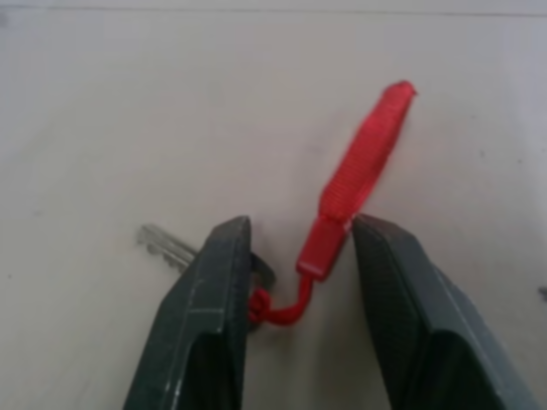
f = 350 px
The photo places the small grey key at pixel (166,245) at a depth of eleven centimetres.
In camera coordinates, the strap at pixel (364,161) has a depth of eleven centimetres.
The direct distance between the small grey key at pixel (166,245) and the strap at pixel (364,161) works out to seven centimetres.
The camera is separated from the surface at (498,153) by eleven centimetres.
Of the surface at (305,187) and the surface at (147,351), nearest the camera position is the surface at (147,351).
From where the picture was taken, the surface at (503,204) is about ten centimetres away.
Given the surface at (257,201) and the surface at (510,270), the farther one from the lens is the surface at (257,201).
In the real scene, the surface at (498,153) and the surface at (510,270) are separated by four centimetres, point to point.
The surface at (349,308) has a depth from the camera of nine centimetres.
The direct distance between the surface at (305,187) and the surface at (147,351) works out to seven centimetres.
